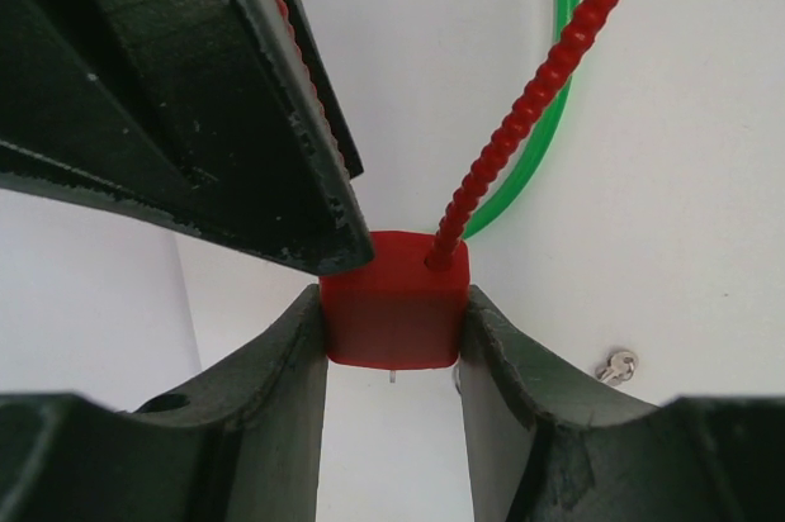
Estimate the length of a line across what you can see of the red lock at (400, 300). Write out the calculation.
Physical span ~ 3.2 cm
Endpoints: (322, 300), (467, 300)
Span in pixels = 467 - 322 = 145 px
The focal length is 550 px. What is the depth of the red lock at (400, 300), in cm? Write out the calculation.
Depth = focal length * physical span / span in pixels = 550 * 3.2 / 145 = 12.1 cm
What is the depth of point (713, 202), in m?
0.27
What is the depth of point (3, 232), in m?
0.52
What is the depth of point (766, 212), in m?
0.26
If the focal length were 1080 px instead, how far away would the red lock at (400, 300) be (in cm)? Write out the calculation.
Depth = focal length * physical span / span in pixels = 1080 * 3.2 / 145 = 23.8 cm
